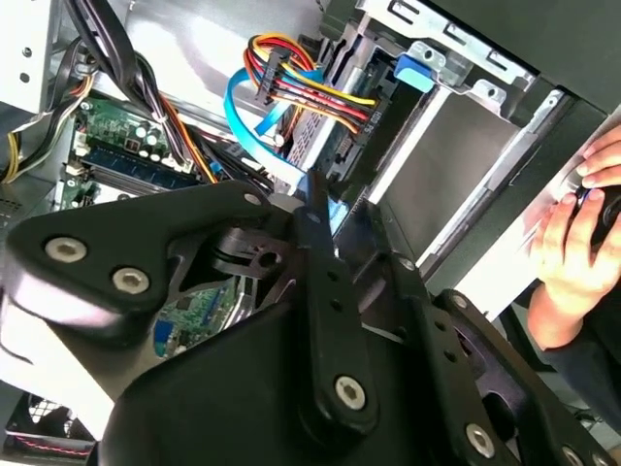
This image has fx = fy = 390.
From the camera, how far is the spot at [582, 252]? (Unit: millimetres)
372 millimetres

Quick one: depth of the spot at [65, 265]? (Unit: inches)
2.5 inches

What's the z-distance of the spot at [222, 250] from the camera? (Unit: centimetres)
10.8 centimetres

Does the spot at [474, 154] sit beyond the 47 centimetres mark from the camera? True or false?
False

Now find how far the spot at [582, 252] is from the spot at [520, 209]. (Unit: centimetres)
24.7 centimetres

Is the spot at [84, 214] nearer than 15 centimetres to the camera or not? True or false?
True

